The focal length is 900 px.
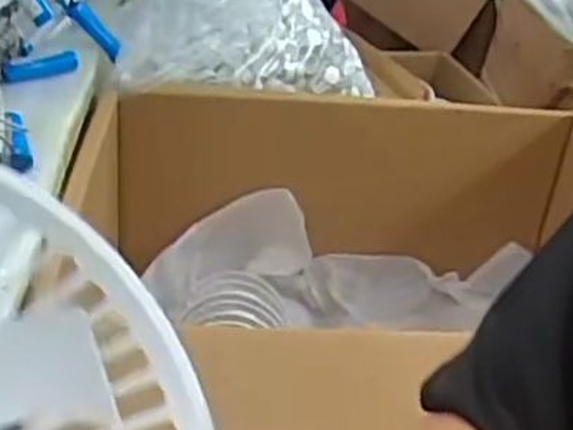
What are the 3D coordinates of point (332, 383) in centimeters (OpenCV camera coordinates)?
(2.9, 10.6, 56.6)

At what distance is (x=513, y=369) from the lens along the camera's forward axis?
0.316 metres

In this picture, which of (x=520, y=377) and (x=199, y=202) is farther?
(x=199, y=202)

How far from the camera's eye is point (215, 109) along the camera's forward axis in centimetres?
85.8

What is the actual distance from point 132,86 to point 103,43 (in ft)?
0.217

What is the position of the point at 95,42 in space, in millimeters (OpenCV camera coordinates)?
(-188, -169, 871)

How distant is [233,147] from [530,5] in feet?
3.789

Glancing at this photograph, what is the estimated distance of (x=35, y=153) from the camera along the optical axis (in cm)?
64.1

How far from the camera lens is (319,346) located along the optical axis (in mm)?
554

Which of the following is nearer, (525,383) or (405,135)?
(525,383)

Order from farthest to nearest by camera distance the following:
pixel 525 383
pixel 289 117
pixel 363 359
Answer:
pixel 289 117, pixel 363 359, pixel 525 383

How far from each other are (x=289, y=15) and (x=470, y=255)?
0.334 metres

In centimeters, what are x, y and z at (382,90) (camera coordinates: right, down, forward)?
(11.8, -15.3, 109.8)

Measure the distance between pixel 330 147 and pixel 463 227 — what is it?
0.194 m

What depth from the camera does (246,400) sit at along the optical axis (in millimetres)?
569

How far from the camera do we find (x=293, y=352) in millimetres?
553

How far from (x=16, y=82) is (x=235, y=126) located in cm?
20.7

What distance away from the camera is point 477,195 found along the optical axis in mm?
949

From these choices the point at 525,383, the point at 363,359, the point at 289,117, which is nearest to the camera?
the point at 525,383

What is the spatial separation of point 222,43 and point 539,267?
0.602m

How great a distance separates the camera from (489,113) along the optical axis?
881mm

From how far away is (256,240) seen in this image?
93.9 centimetres

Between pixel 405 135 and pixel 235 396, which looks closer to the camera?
pixel 235 396
